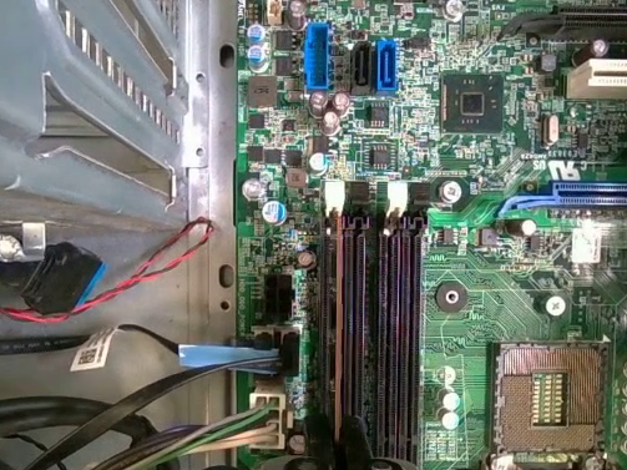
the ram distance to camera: 172 millimetres.
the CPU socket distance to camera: 185 millimetres.
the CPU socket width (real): 42 millimetres.
